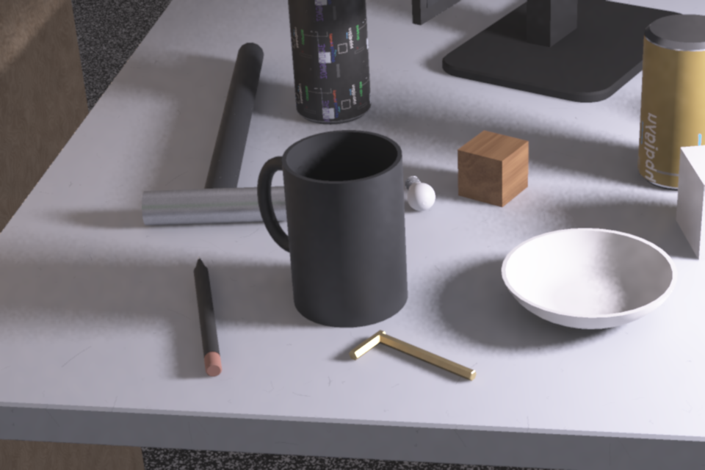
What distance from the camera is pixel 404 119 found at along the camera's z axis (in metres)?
1.25

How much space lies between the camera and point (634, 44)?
1.35 meters

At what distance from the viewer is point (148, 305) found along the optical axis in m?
1.01

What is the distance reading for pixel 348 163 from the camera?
0.99 meters

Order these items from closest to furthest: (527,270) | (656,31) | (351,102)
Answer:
(527,270), (656,31), (351,102)

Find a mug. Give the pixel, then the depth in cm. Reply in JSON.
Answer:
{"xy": [341, 225], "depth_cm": 93.0}

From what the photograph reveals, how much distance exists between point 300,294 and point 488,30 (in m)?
0.51

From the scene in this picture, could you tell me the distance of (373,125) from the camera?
1.24 meters

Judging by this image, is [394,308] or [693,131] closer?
[394,308]

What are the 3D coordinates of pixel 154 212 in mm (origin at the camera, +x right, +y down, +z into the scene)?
(-150, -17, 1092)

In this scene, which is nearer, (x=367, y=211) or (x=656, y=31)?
(x=367, y=211)

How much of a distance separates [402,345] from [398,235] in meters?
0.07

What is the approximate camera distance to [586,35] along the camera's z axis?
1.37 m

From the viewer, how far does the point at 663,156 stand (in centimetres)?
109.8

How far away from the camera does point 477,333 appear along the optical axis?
0.95 meters

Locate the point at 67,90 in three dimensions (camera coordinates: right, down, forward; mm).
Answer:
(-341, -172, 1725)

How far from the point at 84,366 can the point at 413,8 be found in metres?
0.39

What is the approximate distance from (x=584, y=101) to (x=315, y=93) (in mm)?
236

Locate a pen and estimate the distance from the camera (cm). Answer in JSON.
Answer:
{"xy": [207, 320], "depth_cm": 96.5}
